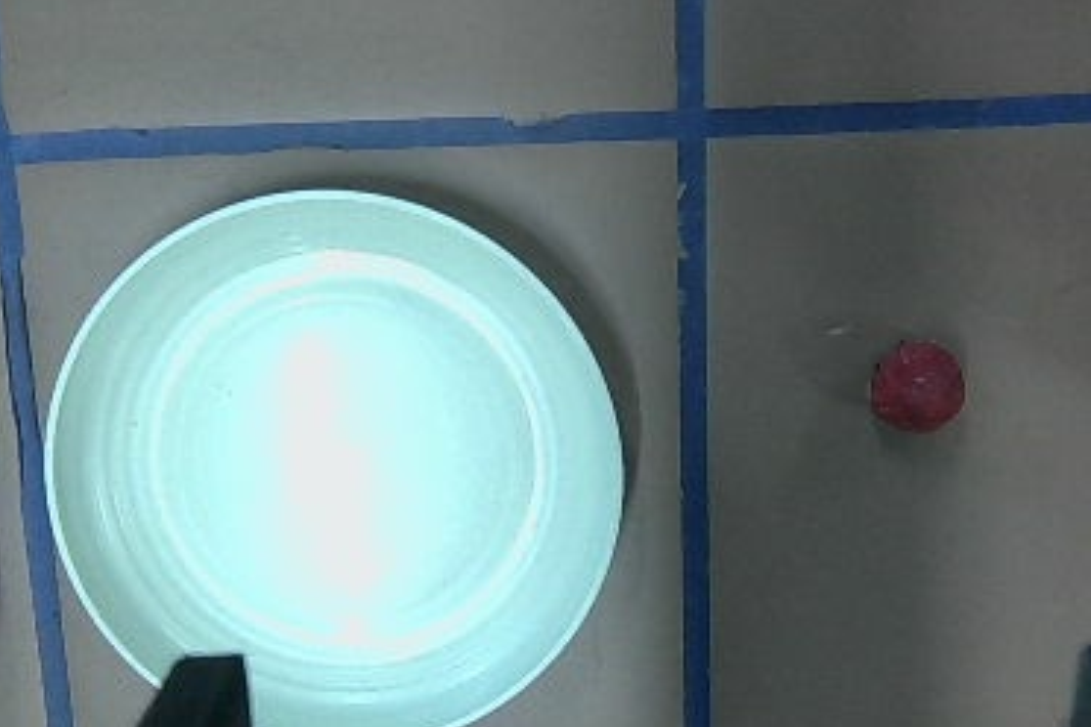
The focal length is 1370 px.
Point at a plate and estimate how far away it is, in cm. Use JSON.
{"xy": [335, 467], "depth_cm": 48.5}
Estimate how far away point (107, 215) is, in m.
0.474
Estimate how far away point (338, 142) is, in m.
0.468
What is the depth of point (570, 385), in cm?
46.7
